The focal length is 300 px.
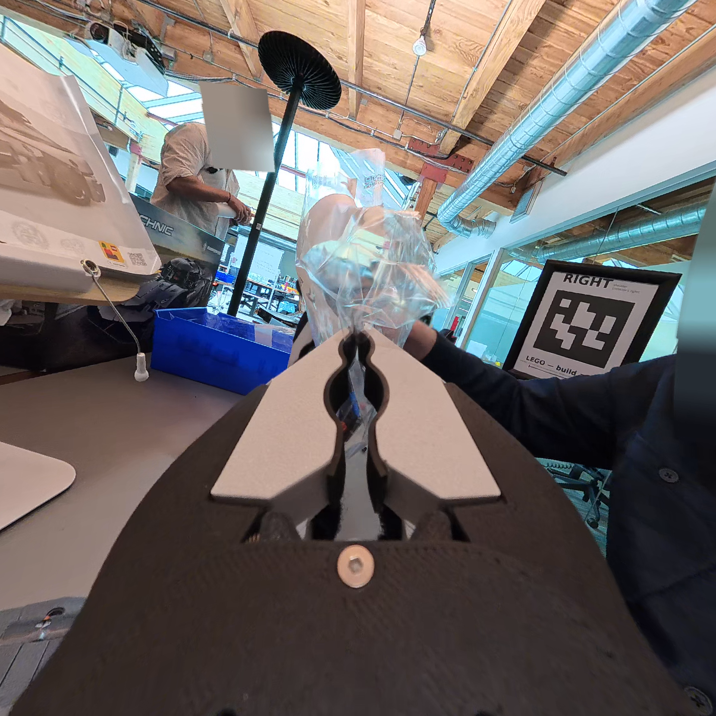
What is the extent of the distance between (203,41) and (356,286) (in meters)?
5.494

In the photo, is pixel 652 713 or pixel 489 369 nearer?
pixel 652 713

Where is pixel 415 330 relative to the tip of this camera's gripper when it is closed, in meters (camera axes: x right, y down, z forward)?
(0.079, -0.023, 0.266)

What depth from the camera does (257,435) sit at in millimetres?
78

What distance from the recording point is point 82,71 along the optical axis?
14.539 ft

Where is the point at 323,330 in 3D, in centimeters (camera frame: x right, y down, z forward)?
(-1.6, -1.3, 14.2)

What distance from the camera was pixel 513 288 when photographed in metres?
3.621

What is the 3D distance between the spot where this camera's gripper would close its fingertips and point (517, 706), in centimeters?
13.0

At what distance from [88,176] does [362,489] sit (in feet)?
1.381

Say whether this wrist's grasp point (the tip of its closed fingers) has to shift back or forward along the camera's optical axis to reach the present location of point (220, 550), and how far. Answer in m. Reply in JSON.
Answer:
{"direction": "back", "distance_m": 0.097}

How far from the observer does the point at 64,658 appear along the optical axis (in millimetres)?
43

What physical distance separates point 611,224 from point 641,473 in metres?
4.100

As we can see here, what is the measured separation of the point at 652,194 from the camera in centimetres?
211.1

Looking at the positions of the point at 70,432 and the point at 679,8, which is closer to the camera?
the point at 70,432

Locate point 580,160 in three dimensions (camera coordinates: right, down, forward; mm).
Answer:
(2213, -1968, 2993)

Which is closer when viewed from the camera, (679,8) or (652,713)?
(652,713)

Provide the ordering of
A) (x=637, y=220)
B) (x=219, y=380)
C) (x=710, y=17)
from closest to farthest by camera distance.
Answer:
1. (x=219, y=380)
2. (x=710, y=17)
3. (x=637, y=220)

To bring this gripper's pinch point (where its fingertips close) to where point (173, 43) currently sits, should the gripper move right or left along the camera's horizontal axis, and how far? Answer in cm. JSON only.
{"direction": "left", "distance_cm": 223.1}

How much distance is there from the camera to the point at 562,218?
2.974m

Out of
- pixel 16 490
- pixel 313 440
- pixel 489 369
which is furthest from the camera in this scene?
pixel 489 369

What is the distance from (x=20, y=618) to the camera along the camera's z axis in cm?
14.4

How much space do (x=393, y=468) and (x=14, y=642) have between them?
0.197 meters

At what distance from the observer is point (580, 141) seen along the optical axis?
3034mm

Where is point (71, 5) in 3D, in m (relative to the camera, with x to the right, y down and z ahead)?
(-3.356, -4.123, 3.513)

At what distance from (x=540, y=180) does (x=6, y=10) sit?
22.124 feet

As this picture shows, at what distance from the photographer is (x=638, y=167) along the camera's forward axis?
2231 mm

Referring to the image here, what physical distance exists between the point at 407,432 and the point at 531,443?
475 mm
